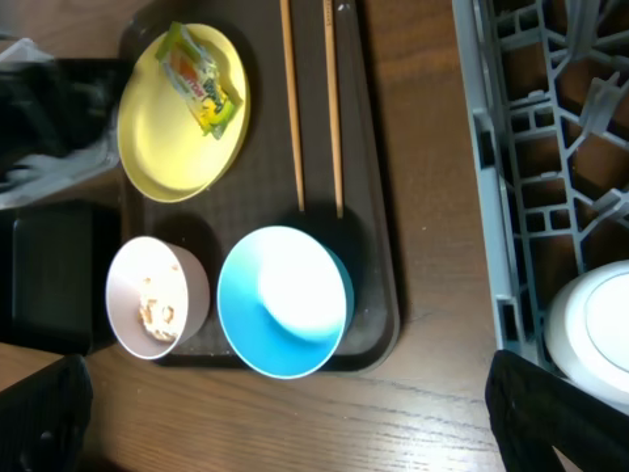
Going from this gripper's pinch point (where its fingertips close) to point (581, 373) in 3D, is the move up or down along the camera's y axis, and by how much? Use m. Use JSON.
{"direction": "down", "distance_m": 0.030}

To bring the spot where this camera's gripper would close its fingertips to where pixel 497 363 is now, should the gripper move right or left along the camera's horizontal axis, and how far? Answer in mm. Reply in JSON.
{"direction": "right", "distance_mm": 48}

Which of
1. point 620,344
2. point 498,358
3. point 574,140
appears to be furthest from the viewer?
point 574,140

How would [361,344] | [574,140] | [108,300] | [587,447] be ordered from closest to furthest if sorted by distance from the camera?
[587,447] → [574,140] → [361,344] → [108,300]

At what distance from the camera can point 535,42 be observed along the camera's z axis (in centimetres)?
29.5

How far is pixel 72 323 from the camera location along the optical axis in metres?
0.53

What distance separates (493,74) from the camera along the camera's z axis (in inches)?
9.78

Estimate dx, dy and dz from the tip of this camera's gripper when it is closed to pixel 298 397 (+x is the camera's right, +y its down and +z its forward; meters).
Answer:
(-0.007, 0.110, 0.284)

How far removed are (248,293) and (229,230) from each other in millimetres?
72

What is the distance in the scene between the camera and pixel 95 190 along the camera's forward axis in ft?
1.71

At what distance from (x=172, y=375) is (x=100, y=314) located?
0.11 m

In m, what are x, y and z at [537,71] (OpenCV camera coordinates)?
(0.149, -0.110, 0.295)

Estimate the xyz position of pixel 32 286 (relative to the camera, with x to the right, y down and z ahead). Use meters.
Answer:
(-0.409, 0.073, 0.581)

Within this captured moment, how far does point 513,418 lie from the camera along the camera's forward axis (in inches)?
3.52

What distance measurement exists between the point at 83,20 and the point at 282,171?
0.40 metres

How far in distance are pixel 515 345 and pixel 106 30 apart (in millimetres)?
572

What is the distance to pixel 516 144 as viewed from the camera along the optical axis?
0.980 feet

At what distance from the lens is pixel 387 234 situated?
1.116 feet

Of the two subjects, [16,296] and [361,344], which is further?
[16,296]

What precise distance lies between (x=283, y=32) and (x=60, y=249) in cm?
41.0

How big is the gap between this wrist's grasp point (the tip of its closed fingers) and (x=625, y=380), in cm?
16.3

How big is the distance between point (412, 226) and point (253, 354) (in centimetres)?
16.6

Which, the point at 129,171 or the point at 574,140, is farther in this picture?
the point at 129,171

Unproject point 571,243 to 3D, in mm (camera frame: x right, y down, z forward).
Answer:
(161, 4, 280)

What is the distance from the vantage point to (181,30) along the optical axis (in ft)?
1.41

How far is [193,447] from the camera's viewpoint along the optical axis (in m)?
0.43

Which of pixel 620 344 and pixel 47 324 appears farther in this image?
pixel 47 324
